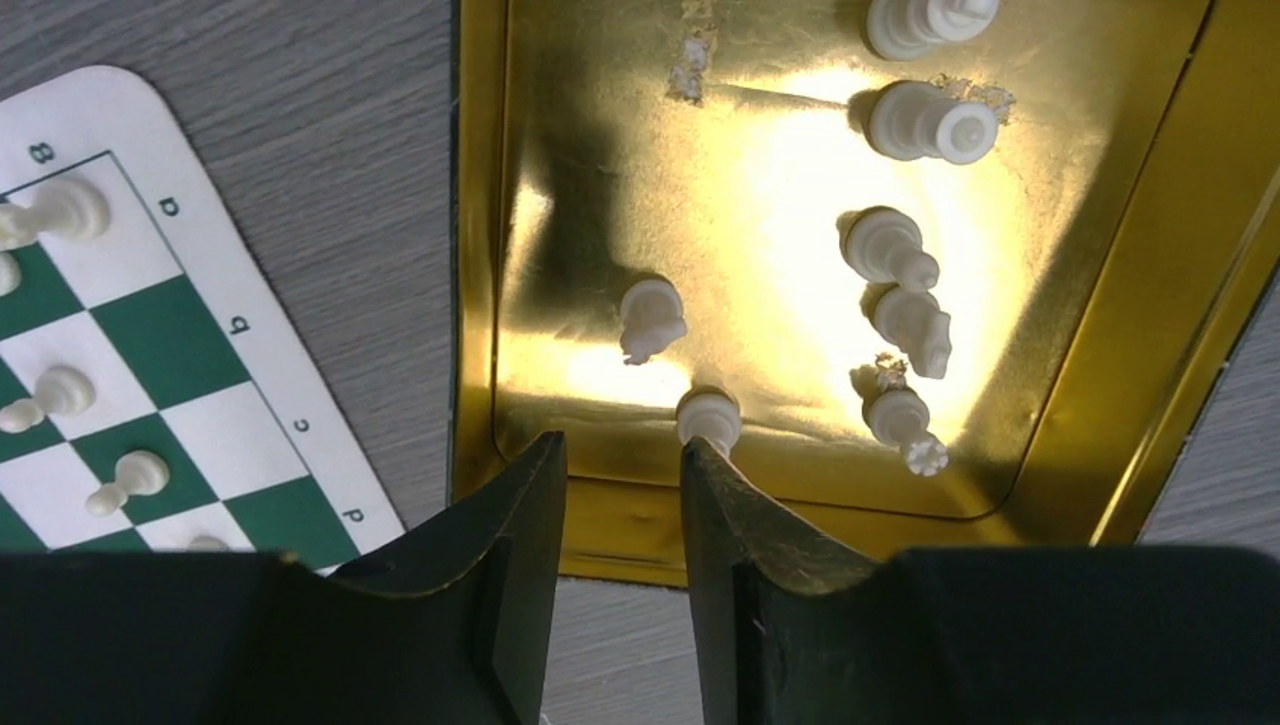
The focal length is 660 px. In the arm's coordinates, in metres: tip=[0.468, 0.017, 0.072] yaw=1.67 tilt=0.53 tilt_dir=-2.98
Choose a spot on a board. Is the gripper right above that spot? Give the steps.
Board: pixel (139, 305)
Going straight down, the gripper lands at: (628, 369)
Error right in the image ≈ -0.151 m
Error up in the image ≈ 0.019 m
Image right, in the arm's axes = (cos(yaw), sin(yaw)) = (cos(1.67), sin(1.67)) = (-0.099, 0.995)
Image up, in the arm's axes = (-sin(yaw), cos(yaw)) = (-0.995, -0.099)
Move = error right × image right + error up × image up = -0.151 × (-0.099, 0.995) + 0.019 × (-0.995, -0.099) = (-0.004, -0.152) m
New position = tip + move = (0.468, 0.017) + (-0.004, -0.152) = (0.464, -0.135) m
Distance to move = √((-0.004)² + (-0.152)²) = 0.152 m
Lined up (within 0.02 m)? 0.152 ≥ 0.02, so no
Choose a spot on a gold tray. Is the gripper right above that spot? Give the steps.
Gold tray: pixel (1104, 233)
Going straight down, the gripper lands at: (628, 369)
Error right in the image ≈ 0.132 m
Error up in the image ≈ 0.043 m
Image right, in the arm's axes = (cos(yaw), sin(yaw)) = (cos(1.67), sin(1.67)) = (-0.099, 0.995)
Image up, in the arm's axes = (-sin(yaw), cos(yaw)) = (-0.995, -0.099)
Move = error right × image right + error up × image up = 0.132 × (-0.099, 0.995) + 0.043 × (-0.995, -0.099) = (-0.056, 0.127) m
New position = tip + move = (0.468, 0.017) + (-0.056, 0.127) = (0.412, 0.144) m
Distance to move = √((-0.056)² + 0.127²) = 0.139 m
Lined up (within 0.02 m)? 0.139 ≥ 0.02, so no
